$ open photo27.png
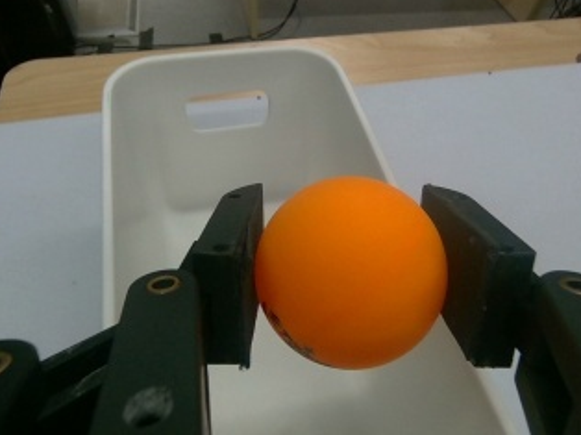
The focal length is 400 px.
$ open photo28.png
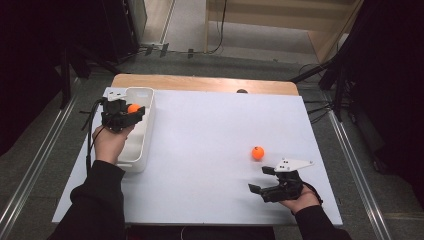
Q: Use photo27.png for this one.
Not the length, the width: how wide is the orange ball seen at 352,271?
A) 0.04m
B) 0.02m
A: A
